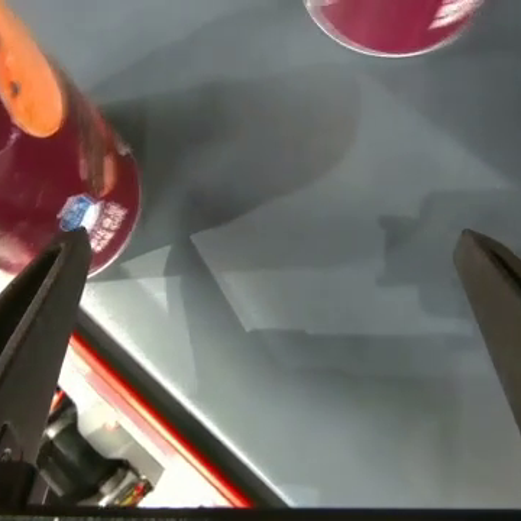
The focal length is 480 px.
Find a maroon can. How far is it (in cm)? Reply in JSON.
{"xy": [385, 28], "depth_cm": 15.9}
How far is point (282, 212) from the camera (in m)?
0.170
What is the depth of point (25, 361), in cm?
8.5
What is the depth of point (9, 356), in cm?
8.0
